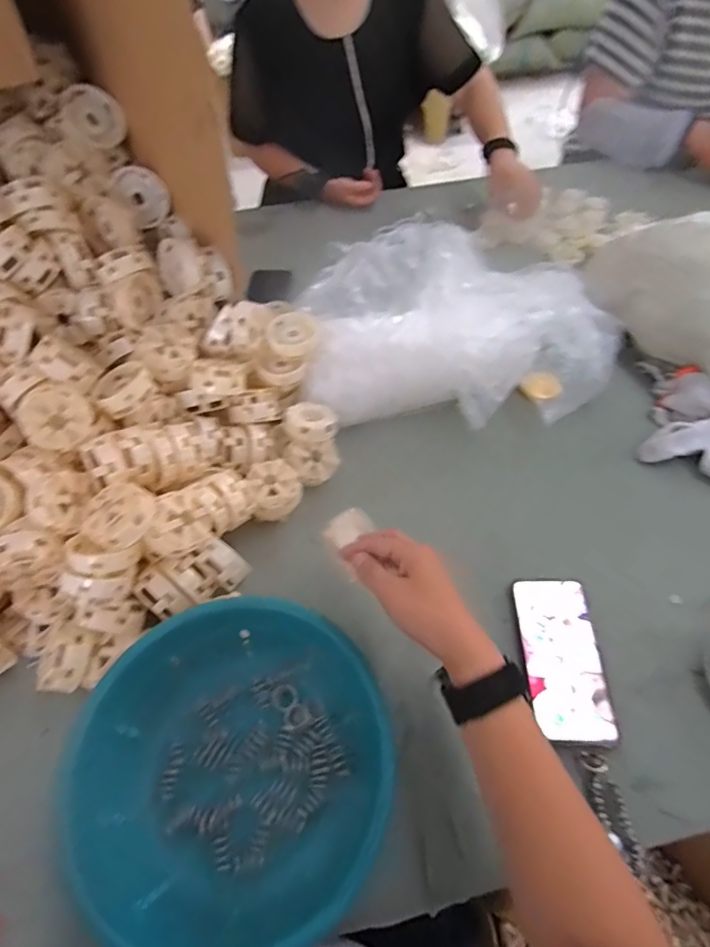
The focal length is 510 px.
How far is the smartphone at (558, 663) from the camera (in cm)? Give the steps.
Edge pixels: (543, 580), (582, 747)
Real size across the line of sight ≈ 17.8 cm
Size in the image = sqrt((582 - 543)^2 + (747 - 580)^2) = 171 px
Depth = focal length * real size / size in the image = 510 * 17.8 / 171 = 53.1 cm
